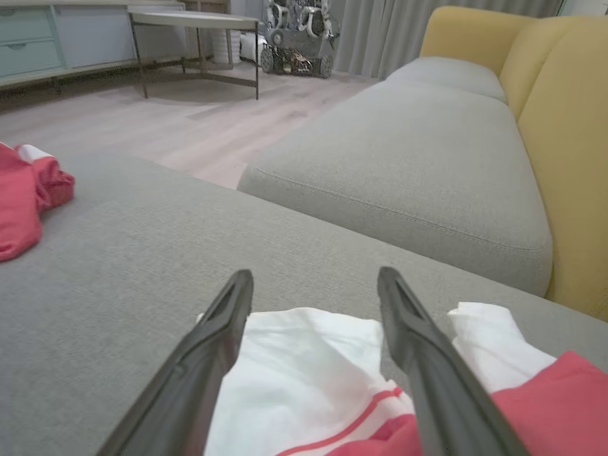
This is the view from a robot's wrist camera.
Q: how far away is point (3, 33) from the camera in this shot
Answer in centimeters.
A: Around 155.7 centimeters.
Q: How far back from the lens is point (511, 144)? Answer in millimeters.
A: Around 781 millimeters.
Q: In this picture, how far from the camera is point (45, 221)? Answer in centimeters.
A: Around 32.7 centimeters.
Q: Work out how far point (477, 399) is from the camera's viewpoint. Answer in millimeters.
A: Around 57 millimeters.
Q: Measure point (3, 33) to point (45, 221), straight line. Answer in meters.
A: Around 1.977 meters.
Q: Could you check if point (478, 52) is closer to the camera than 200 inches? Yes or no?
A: Yes.
